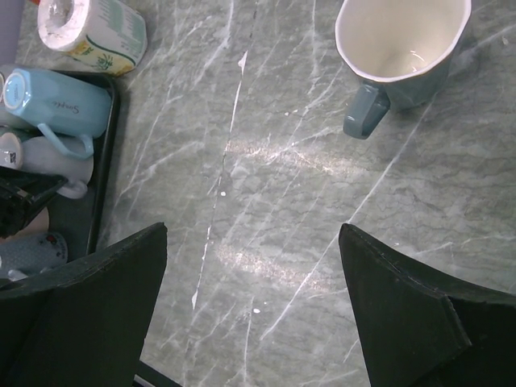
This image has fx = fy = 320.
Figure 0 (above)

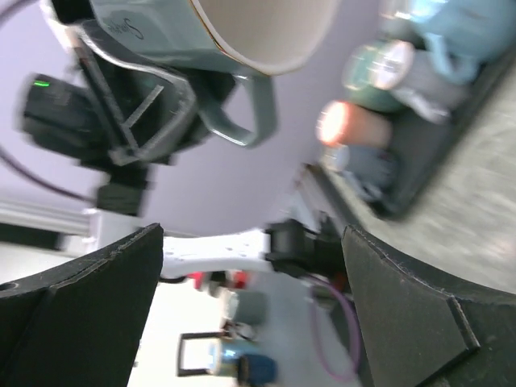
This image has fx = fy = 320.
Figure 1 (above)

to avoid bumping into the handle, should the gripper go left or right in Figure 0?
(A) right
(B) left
(B) left
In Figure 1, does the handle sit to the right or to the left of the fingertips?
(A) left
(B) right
(B) right
